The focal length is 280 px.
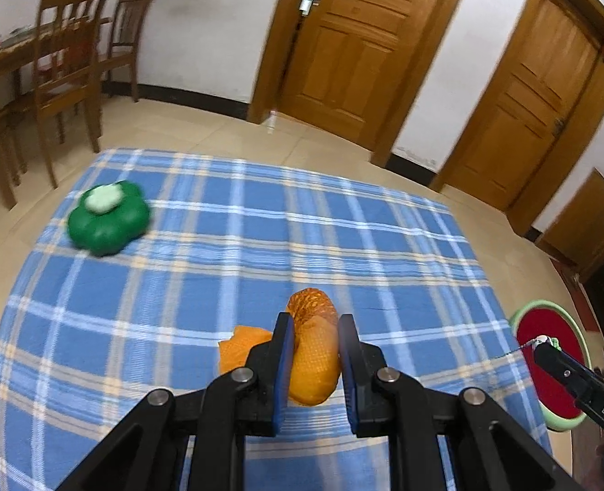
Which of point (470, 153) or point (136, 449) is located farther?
point (470, 153)

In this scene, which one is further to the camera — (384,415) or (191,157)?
(191,157)

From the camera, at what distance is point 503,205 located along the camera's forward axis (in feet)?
6.392

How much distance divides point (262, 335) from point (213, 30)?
6.484ft

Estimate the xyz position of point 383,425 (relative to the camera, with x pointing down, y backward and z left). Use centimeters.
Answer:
(4.6, -5.9, -2.0)

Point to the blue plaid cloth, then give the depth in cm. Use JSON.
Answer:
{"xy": [231, 240], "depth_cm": 27.3}

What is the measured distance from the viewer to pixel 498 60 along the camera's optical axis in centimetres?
107.6

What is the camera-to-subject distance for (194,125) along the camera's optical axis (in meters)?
1.599

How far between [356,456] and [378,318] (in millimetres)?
129

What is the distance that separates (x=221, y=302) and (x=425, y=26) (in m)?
1.873

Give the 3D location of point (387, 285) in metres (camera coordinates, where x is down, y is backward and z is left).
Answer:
(0.042, -0.282, -0.089)

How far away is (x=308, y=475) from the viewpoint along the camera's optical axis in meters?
0.143

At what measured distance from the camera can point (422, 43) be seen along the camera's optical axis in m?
1.229

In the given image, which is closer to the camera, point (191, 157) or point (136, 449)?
point (136, 449)

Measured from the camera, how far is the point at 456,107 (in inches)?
54.04

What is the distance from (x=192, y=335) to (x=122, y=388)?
7.1 centimetres

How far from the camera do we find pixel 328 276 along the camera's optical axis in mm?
273

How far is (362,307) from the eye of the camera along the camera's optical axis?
0.256m
